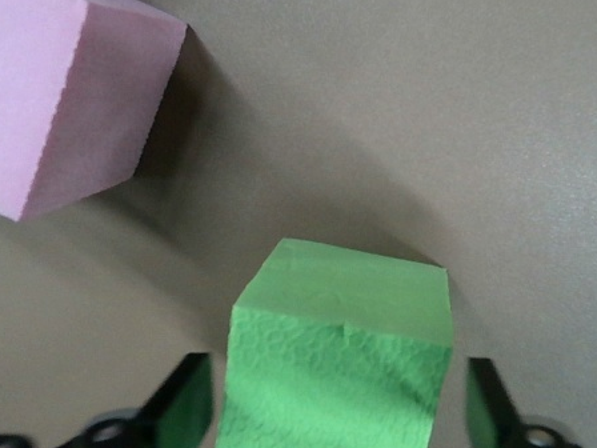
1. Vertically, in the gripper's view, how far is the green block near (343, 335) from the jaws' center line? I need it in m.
up by 0.030 meters
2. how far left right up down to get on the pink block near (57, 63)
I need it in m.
left by 0.064 meters, up by 0.097 meters
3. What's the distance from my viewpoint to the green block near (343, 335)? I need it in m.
about 0.130 meters
